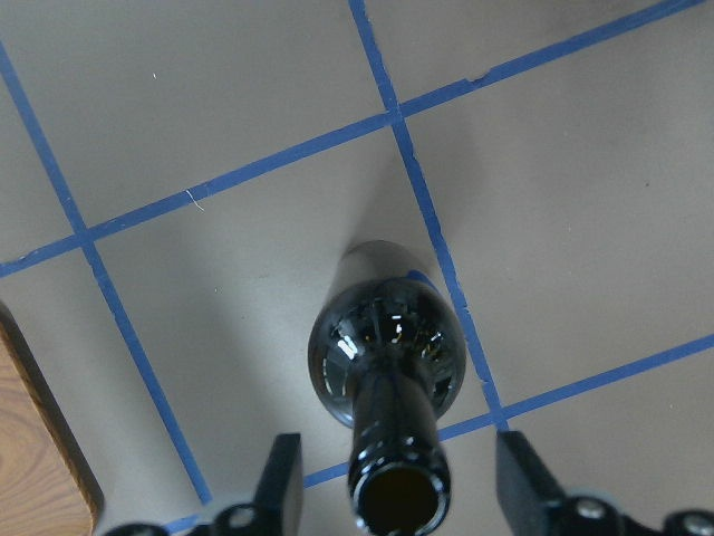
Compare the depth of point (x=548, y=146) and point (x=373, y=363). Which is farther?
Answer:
point (x=548, y=146)
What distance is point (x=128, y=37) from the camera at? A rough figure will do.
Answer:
35 centimeters
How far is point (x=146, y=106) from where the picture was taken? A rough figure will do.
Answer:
36 centimeters
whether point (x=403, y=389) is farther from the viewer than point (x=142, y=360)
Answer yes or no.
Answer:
no
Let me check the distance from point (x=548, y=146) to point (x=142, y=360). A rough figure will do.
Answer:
34 centimeters
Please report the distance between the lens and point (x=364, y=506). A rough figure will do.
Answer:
14 centimeters
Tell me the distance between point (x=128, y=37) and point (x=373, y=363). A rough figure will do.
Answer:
29 centimeters
